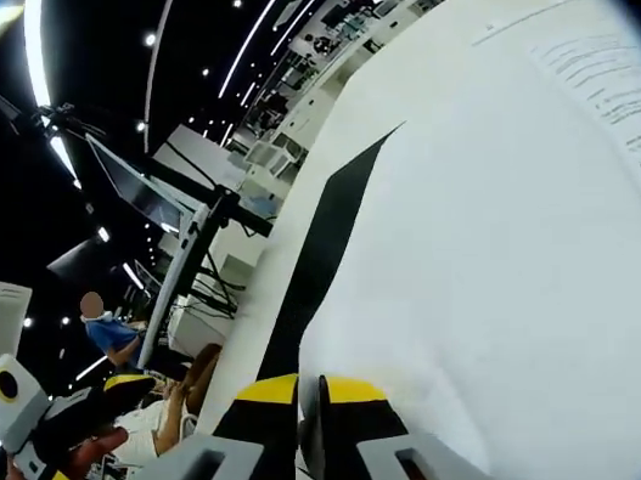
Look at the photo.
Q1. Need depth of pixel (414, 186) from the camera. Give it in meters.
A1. roughly 0.179 meters

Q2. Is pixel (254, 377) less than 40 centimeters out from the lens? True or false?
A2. true

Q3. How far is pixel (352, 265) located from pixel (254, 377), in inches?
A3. roughly 6.1 inches

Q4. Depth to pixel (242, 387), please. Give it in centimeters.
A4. roughly 23.7 centimeters

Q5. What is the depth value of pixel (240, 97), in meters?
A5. roughly 4.764 meters

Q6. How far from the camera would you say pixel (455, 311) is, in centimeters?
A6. roughly 9.9 centimeters

